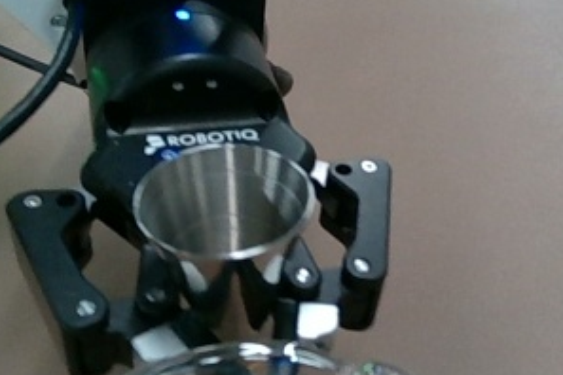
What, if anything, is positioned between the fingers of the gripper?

A shiny, round metal cup is positioned between the gripper's fingers.

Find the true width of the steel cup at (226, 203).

The steel cup at (226, 203): about 4.5 cm.

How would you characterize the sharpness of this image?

The image is somewhat soft and grainy, although the main objects remain recognizable.

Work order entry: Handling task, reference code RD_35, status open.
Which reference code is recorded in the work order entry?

RD_35

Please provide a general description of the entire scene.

A black robotic gripper bearing the word ROBOTIQ is seen with an open, cylindrical metal cup between its fingers. The rim of a clear, transparent object is partly visible at the bottom edge, and a plain brownish-pink surface fills the background. A dark cable is visible at the upper left.

